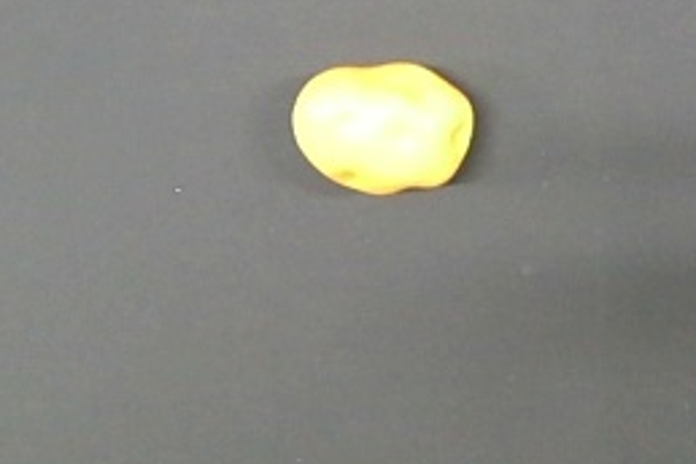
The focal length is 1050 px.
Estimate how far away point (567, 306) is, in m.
0.61
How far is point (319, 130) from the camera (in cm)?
53.5
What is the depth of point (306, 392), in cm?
62.6
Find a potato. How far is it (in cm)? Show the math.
Position in the image: (384, 125)
Opposite edges: (292, 129), (473, 129)
Size in the image = 473 - 292 = 181 px
Actual size ≈ 9.4 cm
Distance from the camera = focal length × actual size / size in the image = 1050 × 9.4 / 181 = 54.5 cm
